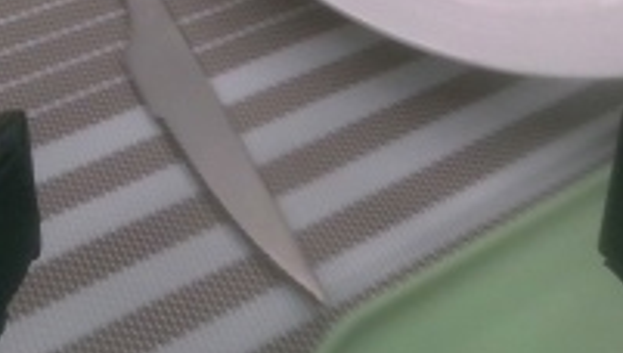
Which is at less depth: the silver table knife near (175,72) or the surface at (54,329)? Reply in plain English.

That would be the surface at (54,329).

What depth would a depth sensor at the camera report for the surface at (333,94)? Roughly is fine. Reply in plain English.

The camera is 21 centimetres from the surface at (333,94).

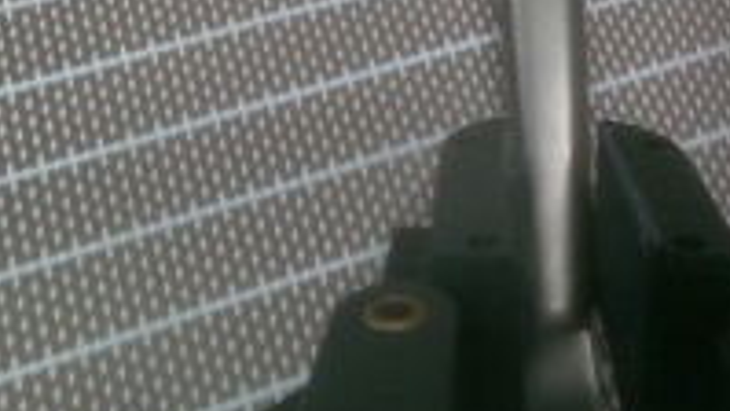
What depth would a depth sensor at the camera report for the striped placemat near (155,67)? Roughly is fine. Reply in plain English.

The camera is 12 centimetres from the striped placemat near (155,67).

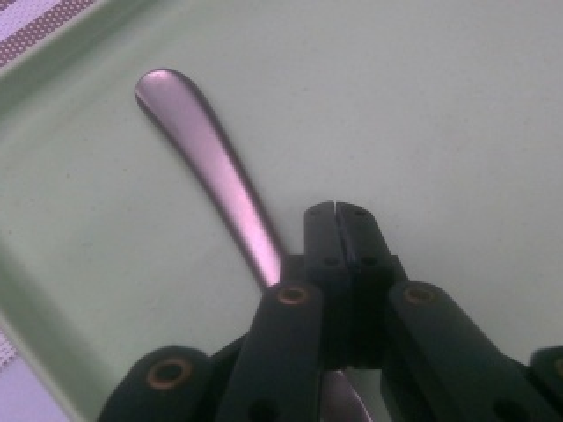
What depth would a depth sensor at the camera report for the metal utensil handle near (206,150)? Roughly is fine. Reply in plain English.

The camera is 12 centimetres from the metal utensil handle near (206,150).

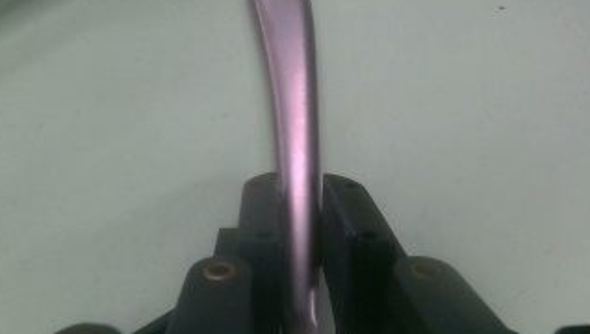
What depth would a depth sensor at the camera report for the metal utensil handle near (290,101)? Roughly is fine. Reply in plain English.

The camera is 11 centimetres from the metal utensil handle near (290,101).

